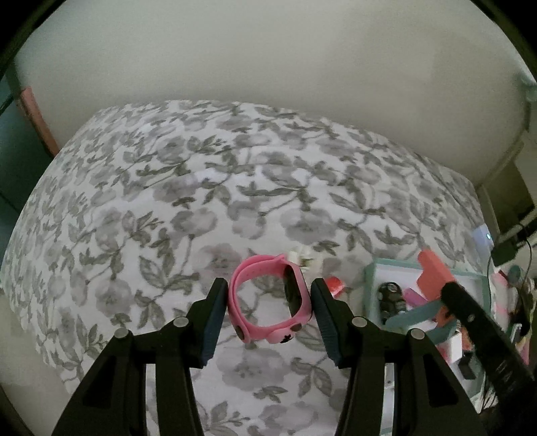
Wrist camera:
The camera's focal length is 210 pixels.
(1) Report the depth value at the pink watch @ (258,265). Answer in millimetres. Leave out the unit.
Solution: 129
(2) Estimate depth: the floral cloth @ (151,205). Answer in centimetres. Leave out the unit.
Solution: 28.3
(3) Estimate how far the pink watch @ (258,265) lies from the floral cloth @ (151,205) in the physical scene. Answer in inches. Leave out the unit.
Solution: 9.5
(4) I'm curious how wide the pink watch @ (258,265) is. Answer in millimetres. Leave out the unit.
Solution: 47
